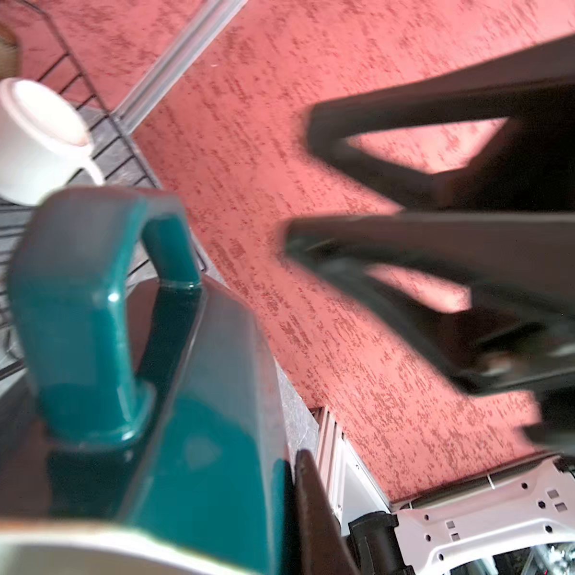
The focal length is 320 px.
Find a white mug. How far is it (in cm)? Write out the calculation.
Location: (23, 146)
Edges: (0, 197), (72, 105)
Apparent size = √((72 − 0)² + (197 − 105)²) = 117 px
Physical size ≈ 11.2 cm
Depth = focal length × physical size ÷ apparent size = 320 × 11.2 ÷ 117 = 30.6 cm
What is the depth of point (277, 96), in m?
0.607
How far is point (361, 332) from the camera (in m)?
0.683
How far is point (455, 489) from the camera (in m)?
0.711
